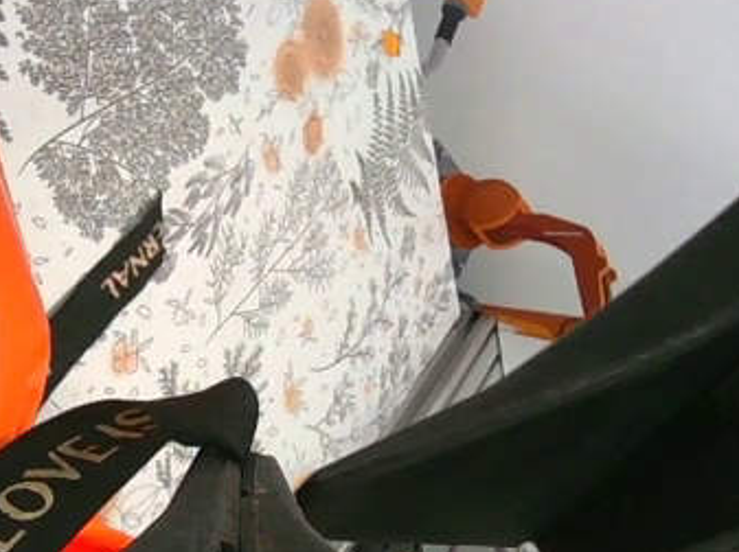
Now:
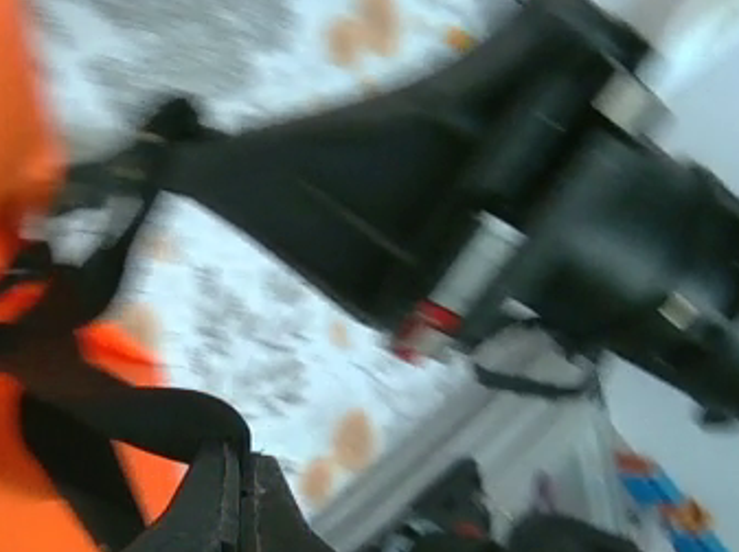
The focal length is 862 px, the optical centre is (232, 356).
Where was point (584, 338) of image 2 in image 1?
moved
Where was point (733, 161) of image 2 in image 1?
[652, 171]
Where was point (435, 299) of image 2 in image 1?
out of view
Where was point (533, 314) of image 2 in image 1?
moved
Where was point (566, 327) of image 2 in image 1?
moved
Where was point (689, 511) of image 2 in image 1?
hidden
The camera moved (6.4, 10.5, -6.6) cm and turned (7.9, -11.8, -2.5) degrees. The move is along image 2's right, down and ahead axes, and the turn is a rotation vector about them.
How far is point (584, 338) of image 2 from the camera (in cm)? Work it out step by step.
In image 1: it moved, so can't triangulate
Depth by eye: about 24.9 cm
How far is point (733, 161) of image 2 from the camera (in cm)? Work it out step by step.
In image 1: (652, 171)
Lens distortion: small
Without the rotation = (652, 171) rotated by (-7.9, 11.8, 2.5) degrees = (895, 301)
Shift in x = 895 - 733 = 162 px
Pixels from centre = 895 - 232 = 663 px
Depth = (focal length * move right - pixels from centre * move ahead) / shift = (862 * 6.4 - 663 * (-6.6)) / 162 = (5516.8 - (-4375.8)) / 162 = 9892.6 / 162 = 61.1 cm
